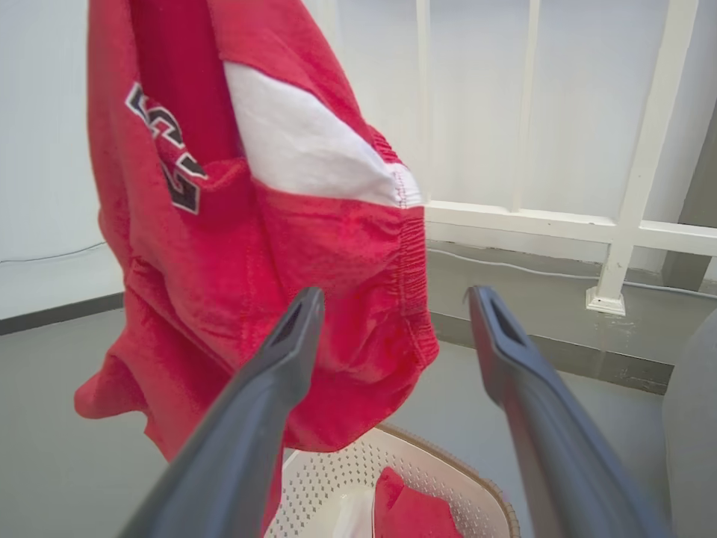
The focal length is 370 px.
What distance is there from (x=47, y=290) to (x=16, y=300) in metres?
0.072

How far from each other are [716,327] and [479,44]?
747 millimetres

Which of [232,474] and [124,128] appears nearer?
[232,474]

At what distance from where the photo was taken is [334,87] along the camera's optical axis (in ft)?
0.457

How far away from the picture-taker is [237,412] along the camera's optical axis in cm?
7.2

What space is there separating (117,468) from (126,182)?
67.9 centimetres

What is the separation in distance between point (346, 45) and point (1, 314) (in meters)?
1.131

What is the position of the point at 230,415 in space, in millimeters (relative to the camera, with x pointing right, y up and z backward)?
(-24, -28, -71)

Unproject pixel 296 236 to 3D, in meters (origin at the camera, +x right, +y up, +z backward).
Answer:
(-0.024, 0.013, -0.147)

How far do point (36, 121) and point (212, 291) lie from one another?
1005mm

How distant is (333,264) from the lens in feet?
0.502

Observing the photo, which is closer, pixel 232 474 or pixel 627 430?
pixel 232 474

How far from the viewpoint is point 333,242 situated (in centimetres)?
15.0

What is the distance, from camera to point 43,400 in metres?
0.757

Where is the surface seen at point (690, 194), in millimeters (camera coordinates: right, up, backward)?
(721, 162, -724)

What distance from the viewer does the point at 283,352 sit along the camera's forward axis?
0.281ft

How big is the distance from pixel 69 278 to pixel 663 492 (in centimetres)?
133.3

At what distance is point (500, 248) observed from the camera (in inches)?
40.45

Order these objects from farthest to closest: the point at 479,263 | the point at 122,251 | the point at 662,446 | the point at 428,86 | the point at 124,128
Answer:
the point at 479,263, the point at 428,86, the point at 662,446, the point at 122,251, the point at 124,128

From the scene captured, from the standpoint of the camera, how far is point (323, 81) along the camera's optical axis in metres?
0.137

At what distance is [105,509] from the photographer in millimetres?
552

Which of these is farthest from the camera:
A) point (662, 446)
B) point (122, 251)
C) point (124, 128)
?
point (662, 446)

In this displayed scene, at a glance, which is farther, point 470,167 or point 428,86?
point 470,167
